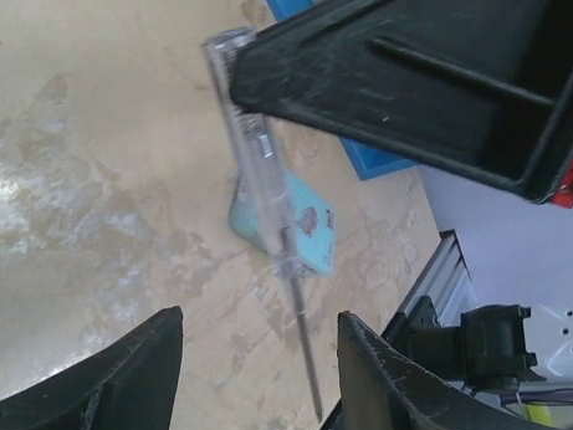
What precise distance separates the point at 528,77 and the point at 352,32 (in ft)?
0.160

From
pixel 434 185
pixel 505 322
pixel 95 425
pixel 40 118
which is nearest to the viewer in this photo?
pixel 95 425

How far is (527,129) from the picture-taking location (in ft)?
0.407

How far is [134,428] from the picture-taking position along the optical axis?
0.316 feet

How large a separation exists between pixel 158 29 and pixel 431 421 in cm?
37.2

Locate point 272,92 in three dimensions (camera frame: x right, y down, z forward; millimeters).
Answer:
(-3, -29, 117)

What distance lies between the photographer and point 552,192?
0.394 ft

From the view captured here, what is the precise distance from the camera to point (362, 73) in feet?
0.392

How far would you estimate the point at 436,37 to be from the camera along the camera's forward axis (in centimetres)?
12.0

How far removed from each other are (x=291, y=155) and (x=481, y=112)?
1.186 ft

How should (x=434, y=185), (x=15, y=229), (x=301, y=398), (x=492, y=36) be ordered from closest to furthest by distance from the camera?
(x=492, y=36) → (x=15, y=229) → (x=301, y=398) → (x=434, y=185)

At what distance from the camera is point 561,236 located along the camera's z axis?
0.736 metres

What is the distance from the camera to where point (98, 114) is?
0.316m

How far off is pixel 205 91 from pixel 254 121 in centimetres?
29.7

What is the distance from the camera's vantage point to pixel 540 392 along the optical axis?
79.9cm

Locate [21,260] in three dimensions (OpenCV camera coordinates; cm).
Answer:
(-14.1, 2.4, 25.5)

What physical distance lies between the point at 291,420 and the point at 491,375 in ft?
0.747

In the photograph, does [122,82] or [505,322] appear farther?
[505,322]

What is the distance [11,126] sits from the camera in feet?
0.879

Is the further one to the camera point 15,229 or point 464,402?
point 15,229

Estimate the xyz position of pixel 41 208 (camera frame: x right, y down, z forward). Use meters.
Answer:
(-0.137, -0.004, 0.270)

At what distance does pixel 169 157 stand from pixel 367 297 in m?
0.294
